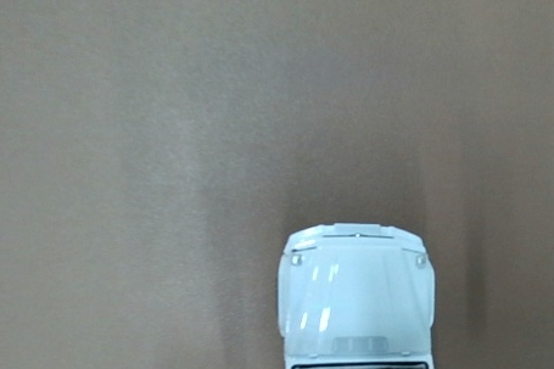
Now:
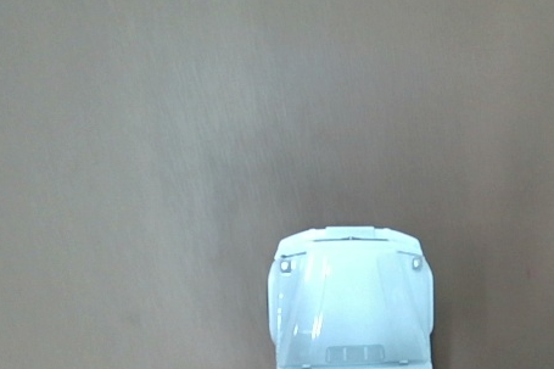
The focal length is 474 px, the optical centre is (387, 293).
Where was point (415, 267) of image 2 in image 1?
moved
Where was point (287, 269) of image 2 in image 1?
moved
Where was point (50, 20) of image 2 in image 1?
out of view
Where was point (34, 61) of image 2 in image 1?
out of view
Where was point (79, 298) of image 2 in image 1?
out of view
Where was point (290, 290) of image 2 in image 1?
moved
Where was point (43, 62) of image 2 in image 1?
out of view
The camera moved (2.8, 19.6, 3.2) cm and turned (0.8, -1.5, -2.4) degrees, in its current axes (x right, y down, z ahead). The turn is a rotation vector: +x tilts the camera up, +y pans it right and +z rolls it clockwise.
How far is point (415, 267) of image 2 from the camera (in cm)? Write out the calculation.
Same point in image 1: it moved, so can't triangulate
Estimated depth ≈ 14.5 cm
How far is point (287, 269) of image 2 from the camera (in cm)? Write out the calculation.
Same point in image 1: it moved, so can't triangulate
Estimated depth ≈ 14.1 cm
